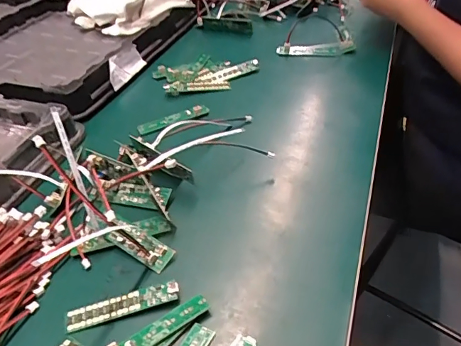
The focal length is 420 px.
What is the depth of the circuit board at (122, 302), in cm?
31.9
